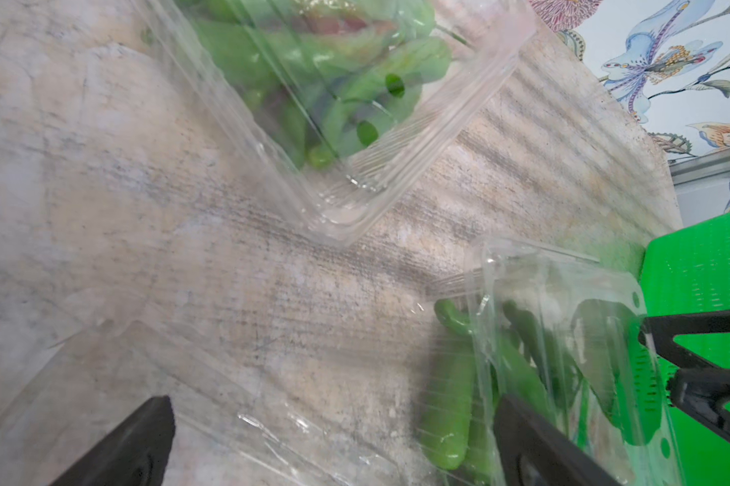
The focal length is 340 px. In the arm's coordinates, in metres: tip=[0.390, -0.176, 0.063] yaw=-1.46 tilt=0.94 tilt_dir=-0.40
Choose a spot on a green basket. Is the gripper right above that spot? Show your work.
Green basket: pixel (719, 264)
Where the gripper would land: (263, 394)
Error right in the image ~ 0.399 m
Error up in the image ~ 0.078 m
Image right, in the arm's axes = (cos(yaw), sin(yaw)) = (cos(-1.46), sin(-1.46)) = (0.111, -0.994)
Image up, in the arm's axes = (-sin(yaw), cos(yaw)) = (0.994, 0.111)
Move = error right * image right + error up * image up = 0.399 * (0.111, -0.994) + 0.078 * (0.994, 0.111) = (0.122, -0.388) m
New position = tip + move = (0.390, -0.176) + (0.122, -0.388) = (0.512, -0.564) m
Distance to move = sqrt(0.122**2 + (-0.388)**2) = 0.407 m
Lined up (within 0.02 m)? 0.407 >= 0.02, so no
